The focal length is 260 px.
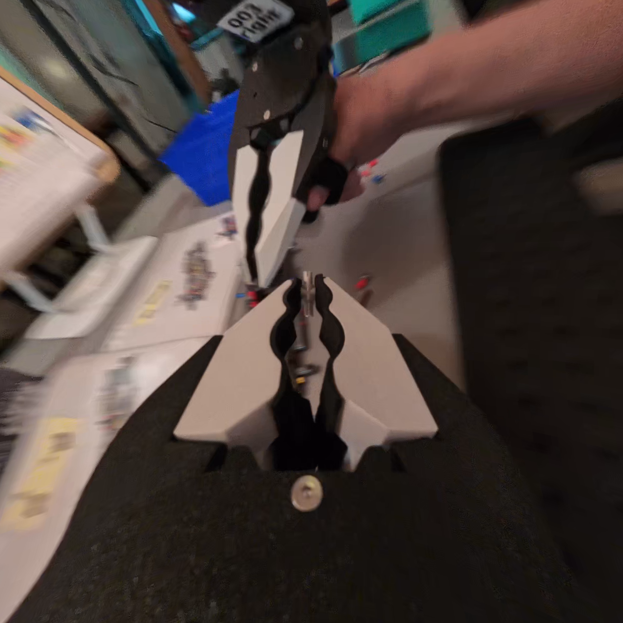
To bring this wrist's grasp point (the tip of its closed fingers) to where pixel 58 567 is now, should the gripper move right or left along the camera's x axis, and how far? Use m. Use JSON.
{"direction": "left", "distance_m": 0.042}

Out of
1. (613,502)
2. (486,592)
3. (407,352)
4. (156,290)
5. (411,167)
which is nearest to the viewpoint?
(486,592)

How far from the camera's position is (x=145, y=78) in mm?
4155

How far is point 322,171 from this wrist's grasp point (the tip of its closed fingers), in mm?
82

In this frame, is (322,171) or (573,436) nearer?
(573,436)

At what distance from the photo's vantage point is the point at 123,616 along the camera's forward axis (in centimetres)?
3.7

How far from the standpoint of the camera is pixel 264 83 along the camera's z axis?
0.177 metres

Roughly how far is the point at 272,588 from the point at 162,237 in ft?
1.882

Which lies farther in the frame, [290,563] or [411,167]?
[411,167]

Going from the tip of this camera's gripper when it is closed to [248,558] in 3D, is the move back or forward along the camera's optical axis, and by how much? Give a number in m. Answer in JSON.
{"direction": "back", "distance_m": 0.111}

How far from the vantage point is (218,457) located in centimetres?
6.0

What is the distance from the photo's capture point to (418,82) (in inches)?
7.72

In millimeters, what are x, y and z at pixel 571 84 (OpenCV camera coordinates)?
(200, -175, 201)

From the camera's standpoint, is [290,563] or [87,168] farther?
[87,168]

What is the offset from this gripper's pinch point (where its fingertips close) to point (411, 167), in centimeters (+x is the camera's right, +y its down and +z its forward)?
(12.7, -16.8, 17.8)

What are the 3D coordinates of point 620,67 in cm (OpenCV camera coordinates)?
(22.8, -18.0, 19.3)

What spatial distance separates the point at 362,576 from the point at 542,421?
0.146 metres

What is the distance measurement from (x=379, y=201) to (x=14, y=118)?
1.660 feet

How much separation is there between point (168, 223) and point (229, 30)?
444 mm

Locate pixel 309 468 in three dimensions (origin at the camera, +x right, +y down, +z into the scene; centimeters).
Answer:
(-0.1, 10.8, 18.0)

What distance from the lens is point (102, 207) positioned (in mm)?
3361

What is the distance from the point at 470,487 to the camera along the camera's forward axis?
0.054 meters

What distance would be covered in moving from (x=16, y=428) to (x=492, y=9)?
44.41 inches

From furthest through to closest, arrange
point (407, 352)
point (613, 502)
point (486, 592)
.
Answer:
point (613, 502)
point (407, 352)
point (486, 592)

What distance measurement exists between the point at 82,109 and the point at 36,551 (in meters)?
5.195

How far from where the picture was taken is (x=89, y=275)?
505 mm

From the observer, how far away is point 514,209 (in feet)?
0.698
